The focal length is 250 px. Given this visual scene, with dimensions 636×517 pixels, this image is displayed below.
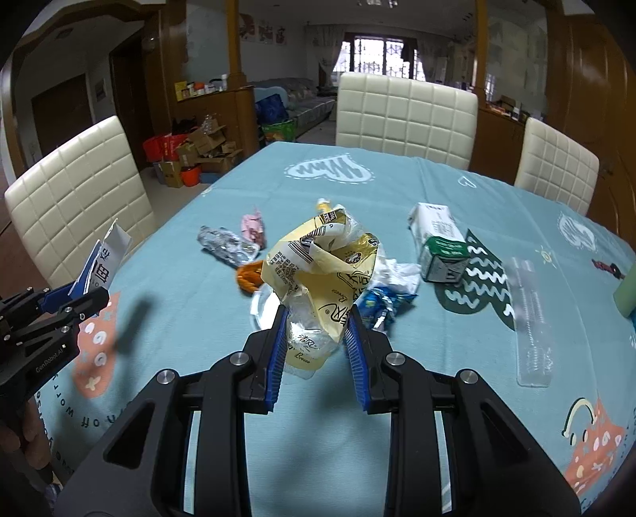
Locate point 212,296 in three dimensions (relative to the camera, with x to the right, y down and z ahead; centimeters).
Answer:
(-10.5, 4.1, 22.7)

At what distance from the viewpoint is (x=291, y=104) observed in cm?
299.0

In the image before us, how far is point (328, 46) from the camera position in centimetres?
395.0

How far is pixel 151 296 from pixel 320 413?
0.210 m

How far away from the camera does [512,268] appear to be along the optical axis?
22.7 cm

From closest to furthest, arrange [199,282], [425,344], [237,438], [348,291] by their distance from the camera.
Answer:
[237,438] → [348,291] → [425,344] → [199,282]

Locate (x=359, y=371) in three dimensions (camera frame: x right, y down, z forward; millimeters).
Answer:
(15, 41, 78)

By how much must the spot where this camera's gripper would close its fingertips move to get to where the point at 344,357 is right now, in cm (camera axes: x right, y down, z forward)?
(2.1, 4.4, 5.2)

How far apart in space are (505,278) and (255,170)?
1.496 ft

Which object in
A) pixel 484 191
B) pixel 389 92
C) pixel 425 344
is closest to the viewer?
pixel 425 344

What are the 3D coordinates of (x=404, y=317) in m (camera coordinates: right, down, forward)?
(0.079, 0.056, 0.208)

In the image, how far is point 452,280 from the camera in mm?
231

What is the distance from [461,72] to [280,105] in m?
3.347

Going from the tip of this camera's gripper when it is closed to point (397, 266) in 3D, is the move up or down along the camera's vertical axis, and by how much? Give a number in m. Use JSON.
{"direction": "up", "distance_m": 0.026}

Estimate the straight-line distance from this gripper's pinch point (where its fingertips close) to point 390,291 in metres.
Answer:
0.100

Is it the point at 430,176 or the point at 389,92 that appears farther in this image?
the point at 389,92

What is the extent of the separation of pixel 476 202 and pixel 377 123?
0.360m

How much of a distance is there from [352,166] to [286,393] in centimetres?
41.4

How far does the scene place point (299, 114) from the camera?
2804 millimetres

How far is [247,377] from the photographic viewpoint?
7.1 cm

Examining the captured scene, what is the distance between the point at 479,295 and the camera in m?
0.220

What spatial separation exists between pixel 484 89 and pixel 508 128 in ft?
1.131

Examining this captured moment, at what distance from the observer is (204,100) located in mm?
1803

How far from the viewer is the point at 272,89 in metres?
2.247

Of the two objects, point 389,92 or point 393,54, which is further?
point 393,54

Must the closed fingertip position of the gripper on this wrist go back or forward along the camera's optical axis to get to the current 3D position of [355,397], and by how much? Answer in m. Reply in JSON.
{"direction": "forward", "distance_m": 0.027}
